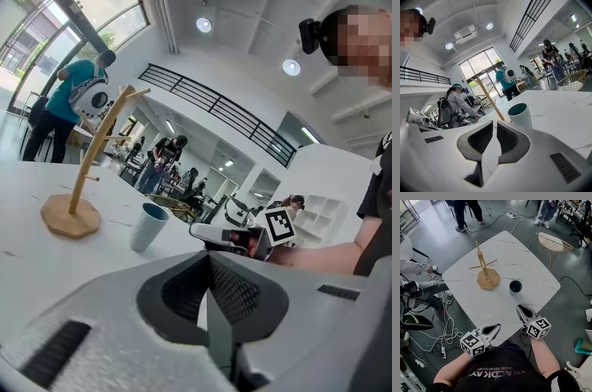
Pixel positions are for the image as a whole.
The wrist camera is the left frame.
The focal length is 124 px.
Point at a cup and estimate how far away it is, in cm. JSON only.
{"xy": [147, 226], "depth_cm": 27.9}
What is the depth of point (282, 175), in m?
3.430
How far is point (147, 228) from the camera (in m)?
0.281
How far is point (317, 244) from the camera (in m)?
1.373
